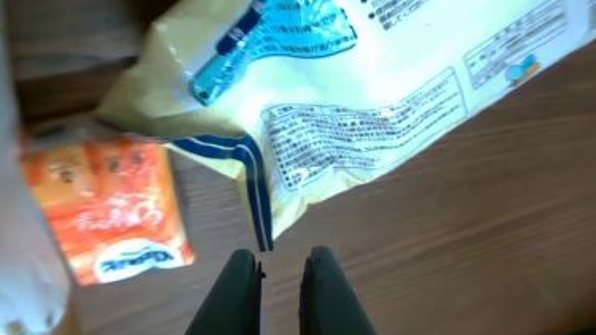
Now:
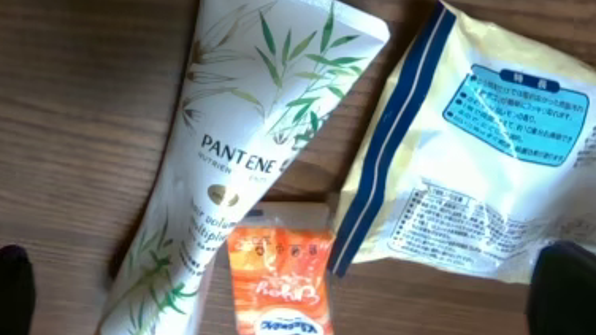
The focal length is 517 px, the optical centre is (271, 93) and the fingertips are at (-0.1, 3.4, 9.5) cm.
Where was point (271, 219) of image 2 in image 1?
[76, 133]
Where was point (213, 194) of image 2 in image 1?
out of view
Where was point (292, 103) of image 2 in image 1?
out of view
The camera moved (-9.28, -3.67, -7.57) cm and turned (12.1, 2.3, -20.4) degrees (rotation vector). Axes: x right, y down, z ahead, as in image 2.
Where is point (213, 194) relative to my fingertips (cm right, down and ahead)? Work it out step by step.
In image 1: out of view, so can't triangulate
Depth ~ 20.6 cm
Right of the camera = (x - centre x) * depth / focal length = (213 - 271) * 20.6 / 517 = -2.3 cm
Down from the camera = (y - centre y) * depth / focal length = (194 - 93) * 20.6 / 517 = 4.0 cm
Offset = (right, down, depth) - fingertips = (-2.3, 4.0, 20.6) - (-0.1, 3.4, 9.5) = (-2.2, 0.6, 11.1) cm
Would the fingertips close on that exact spot? no
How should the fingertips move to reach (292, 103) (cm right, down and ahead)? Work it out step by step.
In image 1: out of view, so can't triangulate
Depth ~ 19.7 cm
Right of the camera = (x - centre x) * depth / focal length = (292 - 271) * 19.7 / 517 = 0.8 cm
Down from the camera = (y - centre y) * depth / focal length = (103 - 93) * 19.7 / 517 = 0.4 cm
Offset = (right, down, depth) - fingertips = (0.8, 0.4, 19.7) - (-0.1, 3.4, 9.5) = (0.9, -3.0, 10.2) cm
Would the fingertips close on that exact spot? no
